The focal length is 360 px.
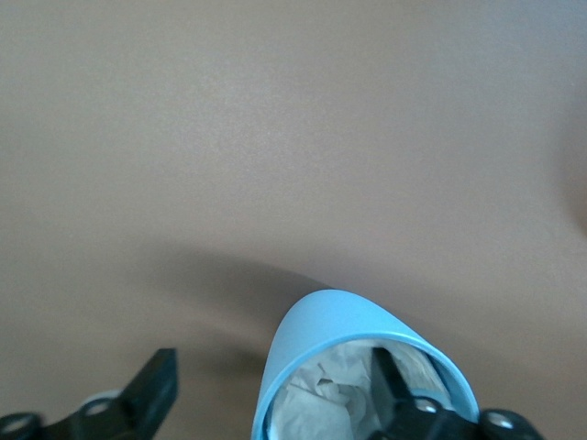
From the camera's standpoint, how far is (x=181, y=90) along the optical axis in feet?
0.682

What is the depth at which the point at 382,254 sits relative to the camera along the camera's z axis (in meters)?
0.221

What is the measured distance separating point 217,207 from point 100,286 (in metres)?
0.086

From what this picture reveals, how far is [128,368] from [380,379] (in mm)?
163

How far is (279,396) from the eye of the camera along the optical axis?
0.149m

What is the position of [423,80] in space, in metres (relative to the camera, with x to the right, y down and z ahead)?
(0.077, -0.087, 0.214)

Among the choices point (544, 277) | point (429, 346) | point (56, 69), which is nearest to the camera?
point (429, 346)

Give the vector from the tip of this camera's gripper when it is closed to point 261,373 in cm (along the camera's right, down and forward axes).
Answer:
(-1.1, 3.2, 5.9)

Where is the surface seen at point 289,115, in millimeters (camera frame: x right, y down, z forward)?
(-4, -65, 212)

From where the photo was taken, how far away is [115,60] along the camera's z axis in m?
0.205

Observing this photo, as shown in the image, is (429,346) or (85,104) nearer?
(429,346)

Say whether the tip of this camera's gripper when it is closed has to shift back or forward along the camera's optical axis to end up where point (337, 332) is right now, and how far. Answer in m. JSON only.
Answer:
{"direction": "back", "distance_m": 0.023}

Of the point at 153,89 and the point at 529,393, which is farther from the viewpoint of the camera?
the point at 529,393

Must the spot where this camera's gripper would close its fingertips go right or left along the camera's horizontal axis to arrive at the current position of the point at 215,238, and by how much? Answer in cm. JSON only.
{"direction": "left", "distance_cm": 3.8}

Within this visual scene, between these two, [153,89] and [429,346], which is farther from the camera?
[153,89]

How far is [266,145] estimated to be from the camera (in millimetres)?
213

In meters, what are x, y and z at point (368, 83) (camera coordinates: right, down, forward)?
(0.043, -0.084, 0.213)

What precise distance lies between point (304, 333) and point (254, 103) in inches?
5.31

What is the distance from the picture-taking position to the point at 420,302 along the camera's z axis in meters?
0.224

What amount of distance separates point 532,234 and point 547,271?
0.027 metres

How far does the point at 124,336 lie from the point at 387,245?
172mm

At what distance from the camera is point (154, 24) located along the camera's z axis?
204 mm

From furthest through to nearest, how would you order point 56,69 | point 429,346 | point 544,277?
point 544,277, point 56,69, point 429,346

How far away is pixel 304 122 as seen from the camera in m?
0.213

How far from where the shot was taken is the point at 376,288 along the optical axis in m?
0.222

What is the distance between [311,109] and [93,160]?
133 millimetres

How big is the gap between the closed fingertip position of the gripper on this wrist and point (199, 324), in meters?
0.073
